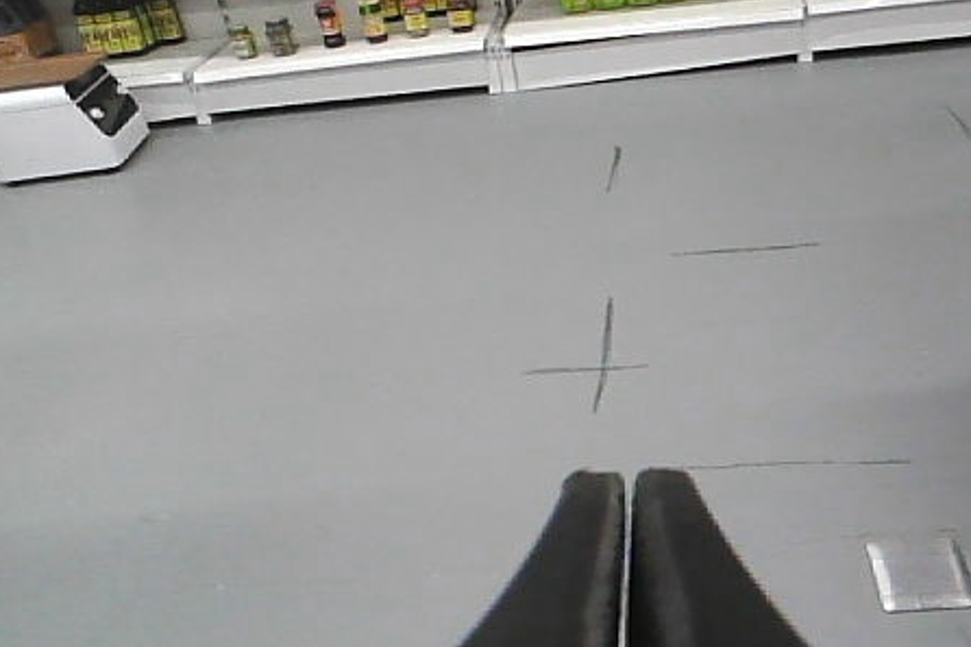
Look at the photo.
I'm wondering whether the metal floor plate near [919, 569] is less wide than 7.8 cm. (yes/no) No.
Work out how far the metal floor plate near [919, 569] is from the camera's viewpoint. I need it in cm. 138.9 cm.
